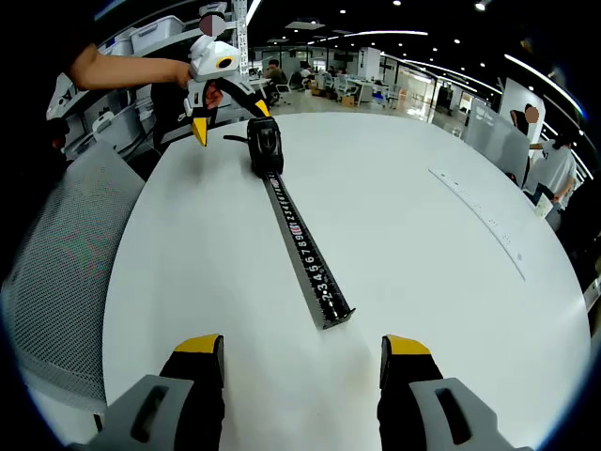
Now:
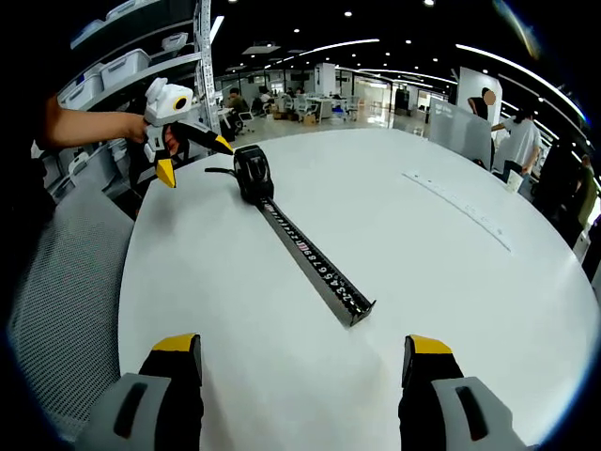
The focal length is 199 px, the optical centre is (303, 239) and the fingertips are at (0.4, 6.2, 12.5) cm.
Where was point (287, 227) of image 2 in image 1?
[286, 206]
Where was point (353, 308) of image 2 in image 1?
[330, 311]
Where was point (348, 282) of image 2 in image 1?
[333, 279]
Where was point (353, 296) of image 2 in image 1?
[333, 297]
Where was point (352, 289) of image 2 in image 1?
[335, 289]
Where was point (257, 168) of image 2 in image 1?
[267, 141]
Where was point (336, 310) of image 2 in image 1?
[313, 308]
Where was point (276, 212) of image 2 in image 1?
[280, 189]
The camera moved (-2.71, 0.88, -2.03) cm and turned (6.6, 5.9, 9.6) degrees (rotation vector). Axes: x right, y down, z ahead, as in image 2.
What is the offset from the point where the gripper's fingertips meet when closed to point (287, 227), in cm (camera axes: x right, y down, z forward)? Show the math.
Same point in image 1: (286, 206)
Lens distortion: small
With the camera's turn undone = (286, 206) rotated by (-6.6, -5.9, -9.6) degrees = (262, 234)
Disparity in x = 262 - 287 = -25 px
Pixels from centre = 262 - 303 = -41 px
Depth = (focal length × move right - pixels from centre × move ahead) / disparity = (199 × (-2.71) - (-41) × (-2.03)) / (-25) = (-539.29 - 83.23) / (-25) = -622.52 / (-25) = 24.9 cm
Right of the camera = (x - centre x) × depth / focal length = (287 - 303) × 24.9 / 199 = -2.0 cm
Down from the camera = (y - centre y) × depth / focal length = (227 - 239) × 24.9 / 199 = -1.5 cm
From the fingertips = (right, down, depth) - fingertips = (-2.0, -1.5, 24.9) - (0.4, 6.2, 12.5) = (-2.4, -7.7, 12.4) cm
Would closing now pinch that exact spot? no
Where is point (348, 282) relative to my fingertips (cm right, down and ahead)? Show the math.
Same point in image 1: (333, 279)
Lens distortion: small
With the camera's turn undone = (333, 279) rotated by (-6.6, -5.9, -9.6) degrees = (321, 299)
Disparity in x = 321 - 348 = -27 px
Pixels from centre = 321 - 303 = 18 px
Depth = (focal length × move right - pixels from centre × move ahead) / disparity = (199 × (-2.71) - 18 × (-2.03)) / (-27) = (-539.29 - (-36.54)) / (-27) = -502.75 / (-27) = 18.6 cm
Right of the camera ≈ 4.4 cm
Down from the camera ≈ 4.1 cm
From the fingertips = (right, down, depth) - fingertips = (4.4, 4.1, 18.6) - (0.4, 6.2, 12.5) = (4.0, -2.1, 6.1) cm
Would closing now pinch that exact spot? no
